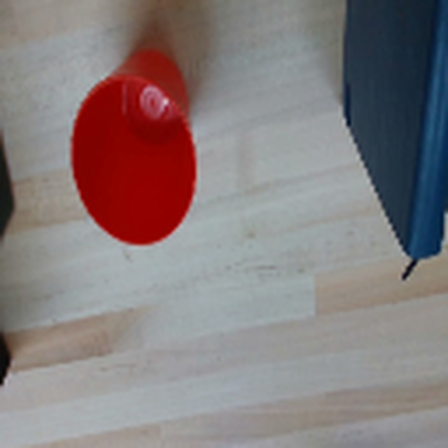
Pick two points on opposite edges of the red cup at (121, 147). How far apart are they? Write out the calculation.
Real span: about 8.1 cm
Edges: (75, 147), (194, 147)
Span in the image = 194 - 75 = 119 px
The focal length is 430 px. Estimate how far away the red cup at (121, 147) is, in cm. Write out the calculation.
Distance from the camera = focal length * real span / span in the image = 430 * 8.1 / 119 = 29.3 cm
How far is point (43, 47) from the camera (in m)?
0.319
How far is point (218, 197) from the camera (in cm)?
36.3
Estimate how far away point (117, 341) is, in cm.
41.6
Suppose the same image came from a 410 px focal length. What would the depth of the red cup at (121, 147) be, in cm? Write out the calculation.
Distance from the camera = focal length * real span / span in the image = 410 * 8.1 / 119 = 27.9 cm
